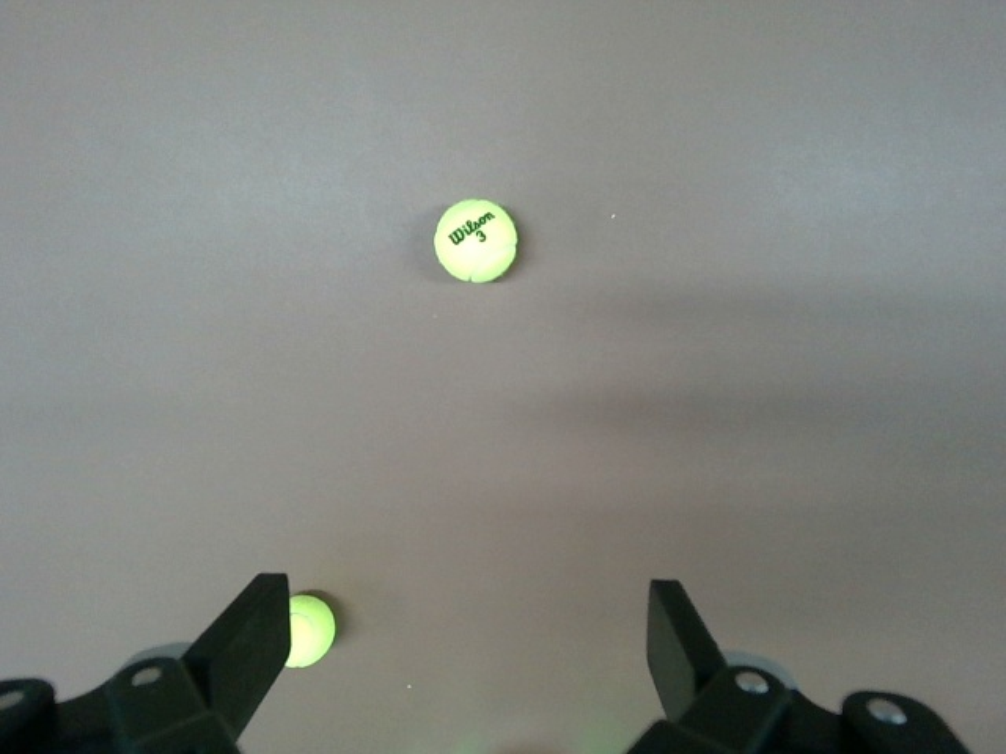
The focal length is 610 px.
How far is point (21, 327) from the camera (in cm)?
57.0
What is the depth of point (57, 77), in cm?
52.0
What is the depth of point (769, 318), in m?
0.558
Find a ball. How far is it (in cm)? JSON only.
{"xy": [477, 241], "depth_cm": 48.5}
